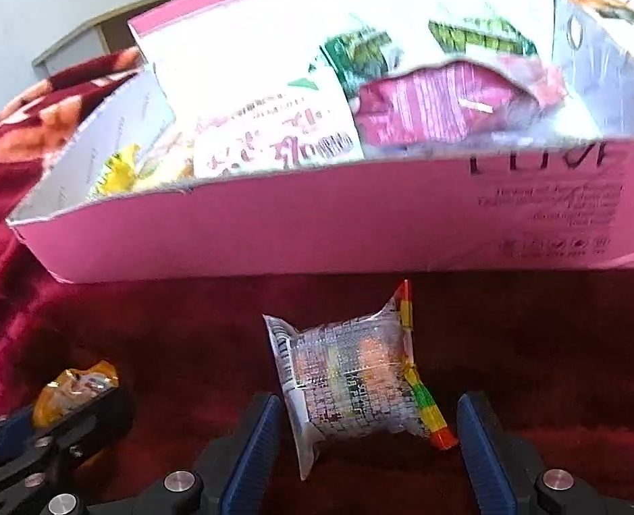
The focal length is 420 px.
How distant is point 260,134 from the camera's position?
0.16m

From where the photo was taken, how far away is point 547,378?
10.3 centimetres

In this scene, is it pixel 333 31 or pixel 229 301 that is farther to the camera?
pixel 333 31

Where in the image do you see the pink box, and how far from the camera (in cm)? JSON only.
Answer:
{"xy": [303, 239], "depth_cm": 13.1}

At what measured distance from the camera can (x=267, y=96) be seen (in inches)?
6.73

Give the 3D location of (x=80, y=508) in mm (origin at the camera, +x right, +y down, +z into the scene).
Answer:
(-51, 49, 63)

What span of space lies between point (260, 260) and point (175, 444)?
0.237 feet

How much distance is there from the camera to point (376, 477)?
0.10 metres

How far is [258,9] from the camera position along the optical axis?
0.23 meters

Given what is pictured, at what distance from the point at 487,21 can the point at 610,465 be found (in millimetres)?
196

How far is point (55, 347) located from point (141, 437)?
7.6 cm

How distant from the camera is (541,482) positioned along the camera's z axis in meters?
0.07

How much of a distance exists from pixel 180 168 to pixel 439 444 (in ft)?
0.53

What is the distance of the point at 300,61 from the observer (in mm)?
251

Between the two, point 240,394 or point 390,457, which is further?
point 240,394

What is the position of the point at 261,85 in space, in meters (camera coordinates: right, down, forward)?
(-0.041, -0.119, 0.270)

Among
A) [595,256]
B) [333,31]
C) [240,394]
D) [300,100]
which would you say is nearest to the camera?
[595,256]

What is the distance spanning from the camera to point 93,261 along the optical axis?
0.561 feet
